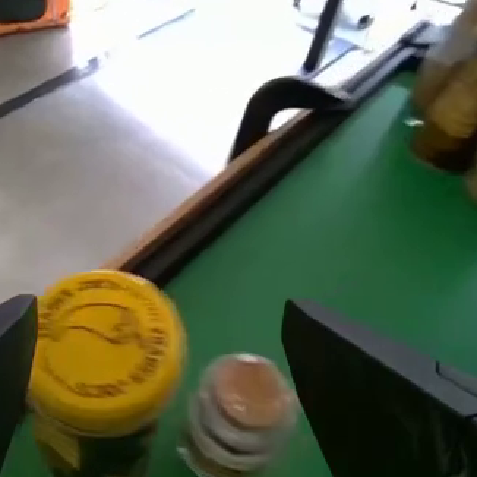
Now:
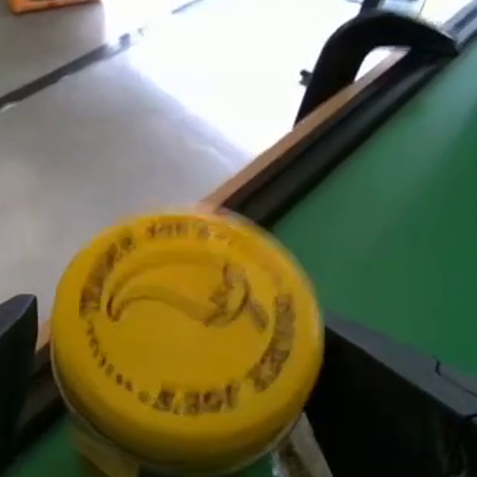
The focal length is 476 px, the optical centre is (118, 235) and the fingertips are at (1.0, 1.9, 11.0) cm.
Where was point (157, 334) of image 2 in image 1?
[79, 351]
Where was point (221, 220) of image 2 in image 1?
[127, 276]
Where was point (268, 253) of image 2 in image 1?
[152, 299]
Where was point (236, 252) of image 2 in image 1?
[132, 299]
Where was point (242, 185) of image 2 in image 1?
[173, 222]
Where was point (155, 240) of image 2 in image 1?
[83, 290]
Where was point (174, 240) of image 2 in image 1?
[95, 290]
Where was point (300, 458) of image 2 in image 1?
[191, 436]
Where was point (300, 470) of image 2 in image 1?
[194, 445]
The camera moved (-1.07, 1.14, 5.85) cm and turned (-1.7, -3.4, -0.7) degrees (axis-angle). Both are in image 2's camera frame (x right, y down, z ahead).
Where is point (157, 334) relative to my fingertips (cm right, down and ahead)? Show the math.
Match in image 1: (79, 351)
Lens distortion: small
With the camera's turn undone = (79, 351) rotated by (1.7, 3.4, 0.7) degrees = (106, 335)
Shift in x = 106 - 157 = -51 px
Pixels from centre = 106 - 118 = -12 px
Depth = (focal length × move right - pixels from centre × move ahead) / shift = (476 × (-1.07) - (-12) × 5.85) / (-51) = (-509.32 - (-70.2)) / (-51) = -439.12 / (-51) = 8.6 cm
Right of the camera = (x - centre x) × depth / focal length = (157 - 118) × 8.6 / 476 = 0.7 cm
Down from the camera = (y - centre y) × depth / focal length = (334 - 235) × 8.6 / 476 = 1.8 cm
From the fingertips = (right, down, depth) - fingertips = (0.7, 1.8, 8.6) - (1.0, 1.9, 11.0) = (-0.3, -0.1, -2.4) cm
Would closing now pinch that exact spot? yes
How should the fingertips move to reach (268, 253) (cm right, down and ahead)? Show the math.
Match in image 1: (152, 299)
Lens distortion: small
With the camera's turn undone = (152, 299) rotated by (1.7, 3.4, 0.7) degrees = (180, 286)
Shift in x = 180 - 268 = -88 px
Pixels from centre = 180 - 118 = 62 px
Depth = (focal length × move right - pixels from centre × move ahead) / shift = (476 × (-1.07) - 62 × 5.85) / (-88) = (-509.32 - 362.7) / (-88) = -872.02 / (-88) = 9.9 cm
Right of the camera = (x - centre x) × depth / focal length = (268 - 118) × 9.9 / 476 = 3.1 cm
Down from the camera = (y - centre y) × depth / focal length = (253 - 235) × 9.9 / 476 = 0.4 cm
From the fingertips = (right, down, depth) - fingertips = (3.1, 0.4, 9.9) - (1.0, 1.9, 11.0) = (2.1, -1.5, -1.1) cm
Would closing now pinch that exact spot? maybe
